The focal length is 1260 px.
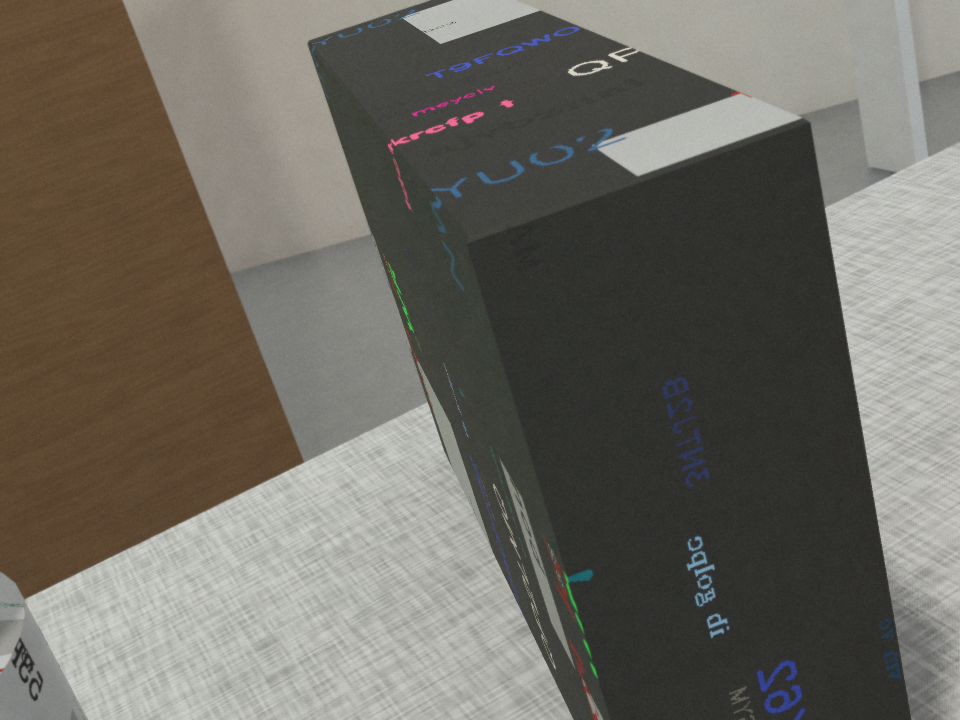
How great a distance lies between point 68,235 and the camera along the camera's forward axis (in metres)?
1.745

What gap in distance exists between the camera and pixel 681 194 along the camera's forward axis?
7.65 inches

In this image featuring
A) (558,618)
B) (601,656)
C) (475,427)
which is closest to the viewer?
(601,656)

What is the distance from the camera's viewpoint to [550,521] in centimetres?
21.0

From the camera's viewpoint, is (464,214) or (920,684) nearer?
(464,214)

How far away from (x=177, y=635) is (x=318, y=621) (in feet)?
0.159

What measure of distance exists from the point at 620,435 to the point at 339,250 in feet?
10.097

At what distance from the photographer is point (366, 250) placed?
3188mm

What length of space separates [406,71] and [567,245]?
0.423ft

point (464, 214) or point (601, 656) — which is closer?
point (464, 214)

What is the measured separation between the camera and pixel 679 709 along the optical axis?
9.13 inches

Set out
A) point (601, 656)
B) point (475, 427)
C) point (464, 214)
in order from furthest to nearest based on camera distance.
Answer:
1. point (475, 427)
2. point (601, 656)
3. point (464, 214)

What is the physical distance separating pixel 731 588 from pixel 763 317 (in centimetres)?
5.1

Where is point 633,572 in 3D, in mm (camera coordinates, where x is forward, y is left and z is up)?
(218, -27, -37)

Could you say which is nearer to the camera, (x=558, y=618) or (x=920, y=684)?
(x=558, y=618)

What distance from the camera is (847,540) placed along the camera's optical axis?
0.743 feet

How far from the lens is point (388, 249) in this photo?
360 mm

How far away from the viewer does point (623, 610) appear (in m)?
0.221

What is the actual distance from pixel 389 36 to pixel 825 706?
0.214 meters

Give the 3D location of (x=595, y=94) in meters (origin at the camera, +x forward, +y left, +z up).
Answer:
(0.240, -0.022, 0.051)

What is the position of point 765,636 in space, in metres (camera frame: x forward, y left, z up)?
(0.230, -0.052, -0.050)

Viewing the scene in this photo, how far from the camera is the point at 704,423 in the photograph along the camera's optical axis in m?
0.210

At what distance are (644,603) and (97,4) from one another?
5.372ft
